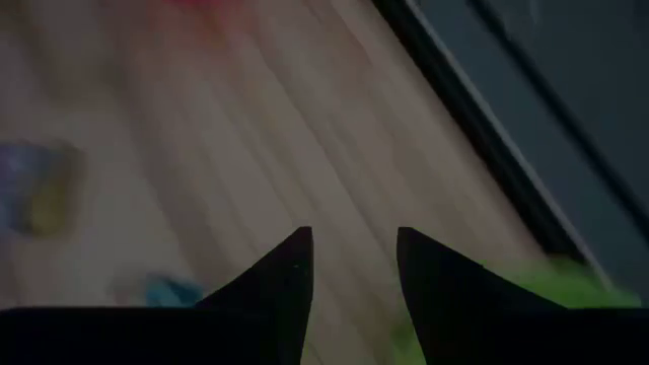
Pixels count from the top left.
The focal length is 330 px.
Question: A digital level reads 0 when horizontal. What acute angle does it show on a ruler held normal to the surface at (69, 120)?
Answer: 90 degrees.

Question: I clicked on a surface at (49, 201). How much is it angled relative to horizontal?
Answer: 0 degrees.

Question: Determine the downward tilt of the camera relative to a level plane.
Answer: 73 degrees.

